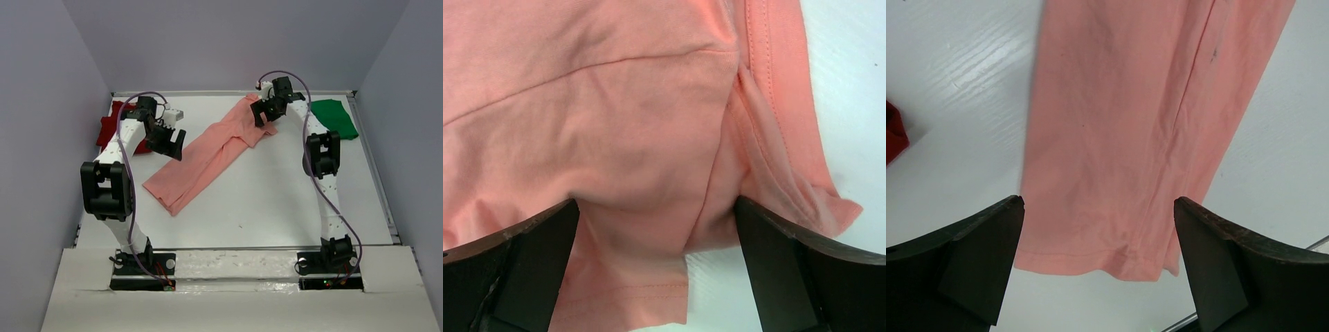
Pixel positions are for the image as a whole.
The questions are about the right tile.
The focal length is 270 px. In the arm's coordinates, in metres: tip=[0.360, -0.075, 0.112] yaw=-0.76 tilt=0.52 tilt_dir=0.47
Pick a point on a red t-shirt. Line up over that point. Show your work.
Red t-shirt: pixel (893, 138)
Going straight down, the gripper lands at: (1081, 145)
Gap right in the image ≈ -0.131 m
Gap up in the image ≈ 0.022 m
Image right, in the arm's axes = (cos(yaw), sin(yaw)) = (cos(-0.76), sin(-0.76)) = (0.725, -0.689)
Image up, in the arm's axes = (-sin(yaw), cos(yaw)) = (0.689, 0.725)
Move = gap right × image right + gap up × image up = -0.131 × (0.725, -0.689) + 0.022 × (0.689, 0.725) = (-0.080, 0.106) m
Goal = tip + move = (0.360, -0.075) + (-0.080, 0.106) = (0.280, 0.031) m
Length of the move = √((-0.080)² + 0.106²) = 0.133 m
Lined up before moving (within 0.02 m)? 0.133 ≥ 0.02, so no
